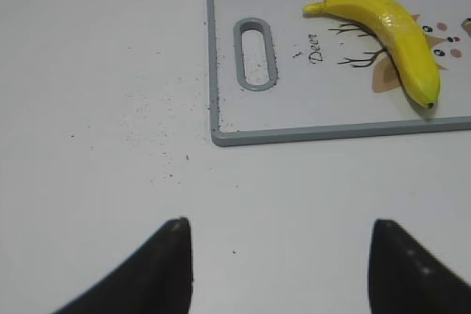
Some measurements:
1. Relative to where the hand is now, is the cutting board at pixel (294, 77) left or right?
right
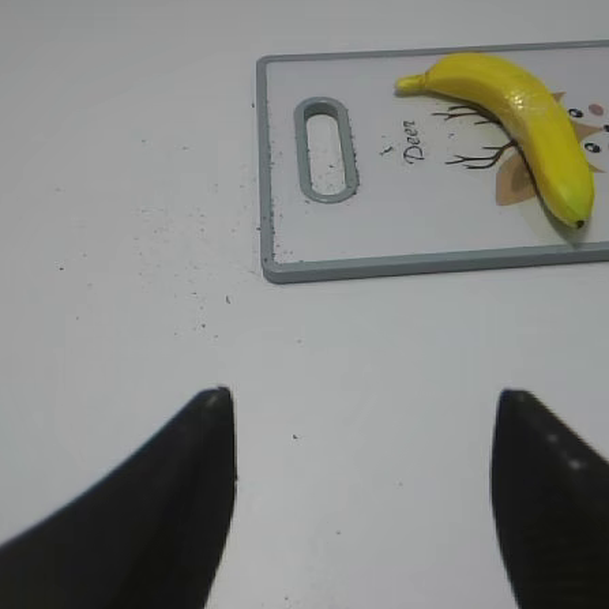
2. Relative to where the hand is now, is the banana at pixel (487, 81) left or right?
right
